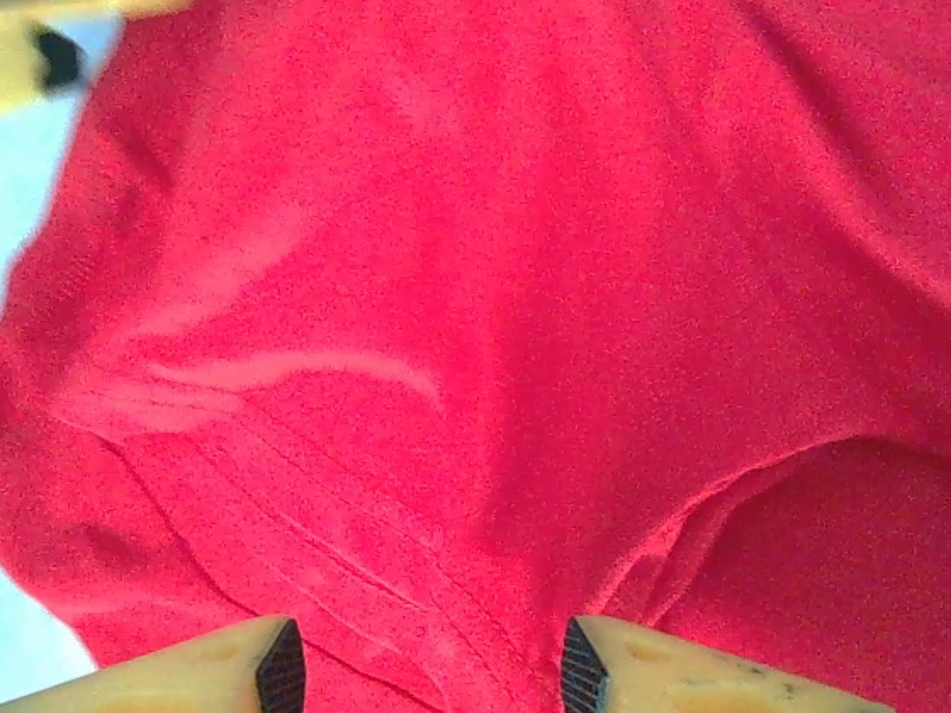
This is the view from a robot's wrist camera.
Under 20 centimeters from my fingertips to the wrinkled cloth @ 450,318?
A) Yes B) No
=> A) Yes
